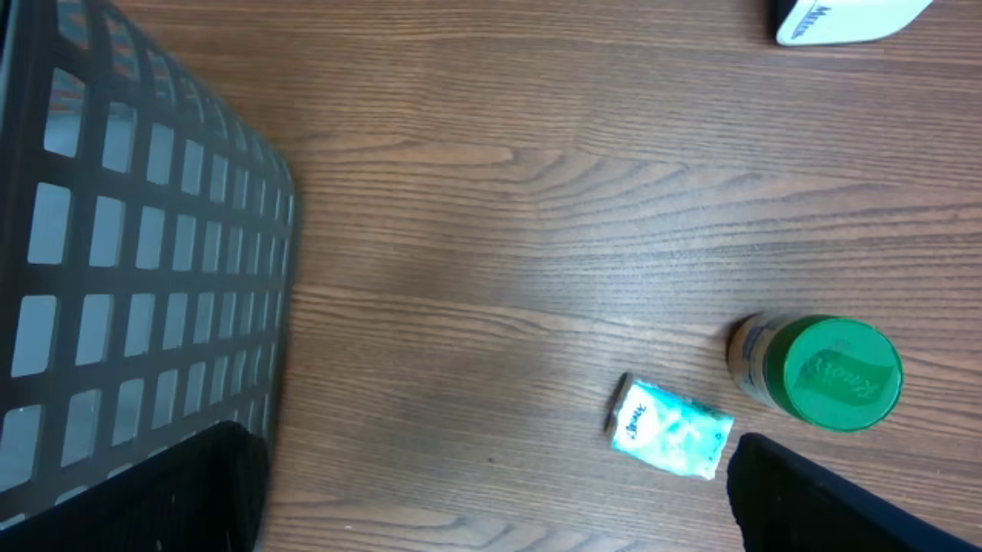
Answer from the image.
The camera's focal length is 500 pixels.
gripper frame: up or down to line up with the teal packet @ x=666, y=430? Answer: down
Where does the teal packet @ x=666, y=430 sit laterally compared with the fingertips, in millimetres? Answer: right by 120 millimetres
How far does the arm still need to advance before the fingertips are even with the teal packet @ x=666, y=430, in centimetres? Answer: 19.1 centimetres
